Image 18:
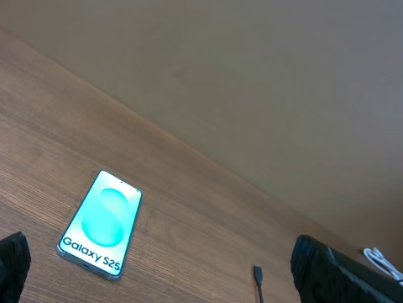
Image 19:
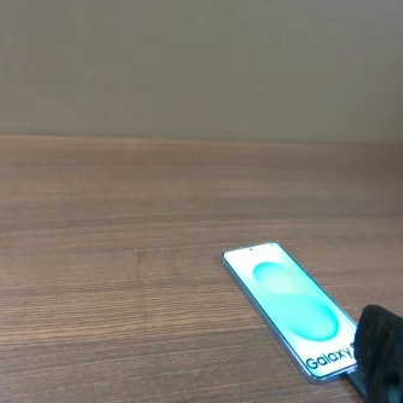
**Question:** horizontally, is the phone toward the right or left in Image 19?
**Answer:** right

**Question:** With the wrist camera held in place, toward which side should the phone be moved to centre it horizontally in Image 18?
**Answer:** right

